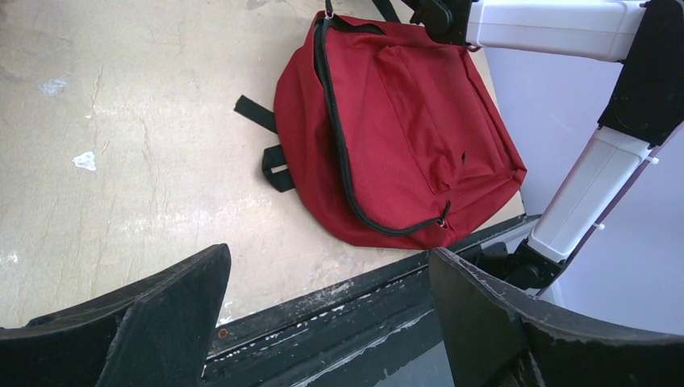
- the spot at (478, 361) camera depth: 0.094 m
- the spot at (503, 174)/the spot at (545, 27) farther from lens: The spot at (503, 174)
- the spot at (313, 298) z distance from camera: 0.421 m
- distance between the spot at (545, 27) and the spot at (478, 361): 0.423 m
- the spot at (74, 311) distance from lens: 0.079 m
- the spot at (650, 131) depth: 0.353 m
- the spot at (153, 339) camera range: 0.088 m
